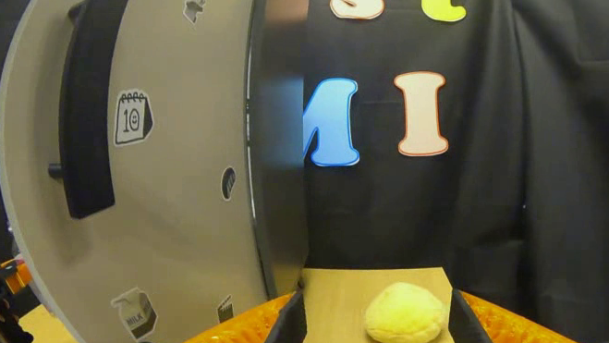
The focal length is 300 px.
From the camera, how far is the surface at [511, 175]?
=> roughly 696 mm
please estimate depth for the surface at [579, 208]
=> roughly 504 mm
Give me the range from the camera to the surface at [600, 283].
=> roughly 411 mm
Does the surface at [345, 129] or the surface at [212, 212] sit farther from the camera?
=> the surface at [345, 129]
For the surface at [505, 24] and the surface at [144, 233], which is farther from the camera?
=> the surface at [505, 24]
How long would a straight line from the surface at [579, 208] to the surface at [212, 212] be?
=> roughly 823 mm
